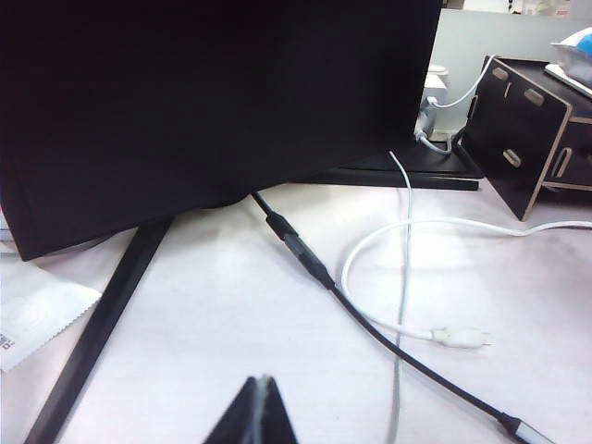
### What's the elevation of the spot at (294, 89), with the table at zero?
The spot at (294, 89) is 12.5 cm above the table.

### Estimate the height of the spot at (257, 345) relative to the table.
The spot at (257, 345) is 0.0 cm above the table.

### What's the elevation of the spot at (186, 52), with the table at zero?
Measured up from the table, the spot at (186, 52) is at 15.7 cm.

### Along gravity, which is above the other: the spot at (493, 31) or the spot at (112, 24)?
Of the spot at (493, 31) and the spot at (112, 24), the spot at (112, 24) is higher.

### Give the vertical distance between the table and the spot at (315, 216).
Measured up from the table, the spot at (315, 216) is at 0.0 cm.

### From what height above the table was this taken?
The camera is 22.0 cm above the table.

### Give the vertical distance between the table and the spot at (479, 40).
Measured up from the table, the spot at (479, 40) is at 12.6 cm.

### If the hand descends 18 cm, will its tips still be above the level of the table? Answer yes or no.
No.

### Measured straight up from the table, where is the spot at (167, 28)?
The spot at (167, 28) is 17.1 cm above the table.

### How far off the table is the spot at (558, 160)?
Measured up from the table, the spot at (558, 160) is at 6.9 cm.

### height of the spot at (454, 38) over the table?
Measured up from the table, the spot at (454, 38) is at 12.7 cm.

